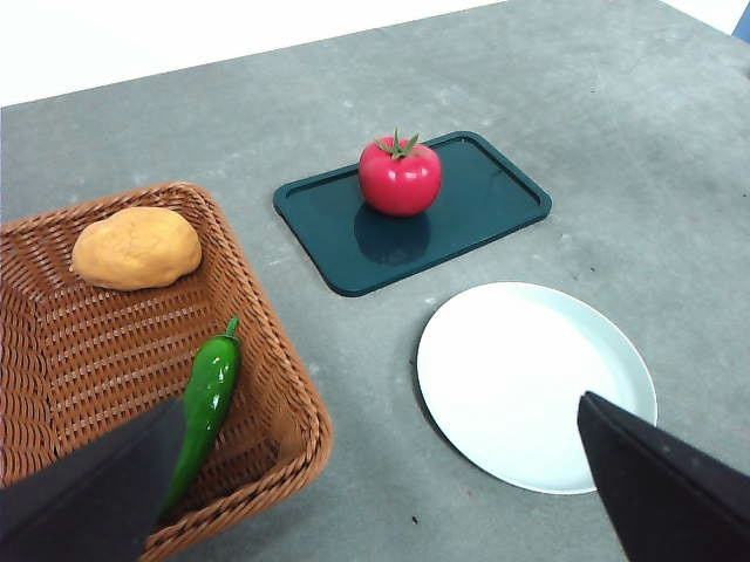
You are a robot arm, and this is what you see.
To grab the glossy red tomato located at [400, 178], do I steer left or right? Answer in a sentence.
For the glossy red tomato located at [400, 178], it's right.
Say how far the tool tip is from the dark rectangular tray located at [360, 248]. Answer in centimeters. Tell me briefly.
About 39.7 centimeters from the dark rectangular tray located at [360, 248].
In the left-right direction, how far is the green pepper located at [206, 398] from the fingers (centimeters)? Tell me briefly.
Best guess: 12.1 centimeters to the left.
how far is the brown wicker basket located at [91, 356] off the gripper centerline, left or right (centimeters)? Tell me briefly.
From here, 22.3 centimeters to the left.
How far ahead along the tool axis is the green pepper located at [206, 398] from the TCP (centimeters)? Tell me briefly.
Approximately 20.6 centimeters.
